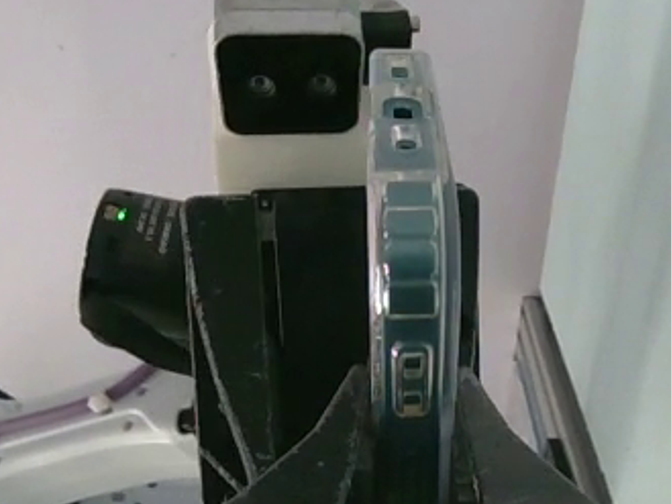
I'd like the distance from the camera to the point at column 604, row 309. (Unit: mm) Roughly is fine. 528 mm
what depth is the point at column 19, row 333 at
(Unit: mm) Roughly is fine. 868 mm
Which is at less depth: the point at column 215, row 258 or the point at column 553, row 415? The point at column 215, row 258
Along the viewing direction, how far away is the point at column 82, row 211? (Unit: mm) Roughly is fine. 799 mm
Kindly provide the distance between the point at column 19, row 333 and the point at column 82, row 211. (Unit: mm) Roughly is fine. 167 mm
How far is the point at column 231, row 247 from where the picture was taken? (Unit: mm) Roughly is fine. 225 mm
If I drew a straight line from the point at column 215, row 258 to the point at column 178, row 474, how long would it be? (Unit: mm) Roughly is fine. 244 mm
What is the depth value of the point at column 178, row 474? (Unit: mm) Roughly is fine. 432 mm
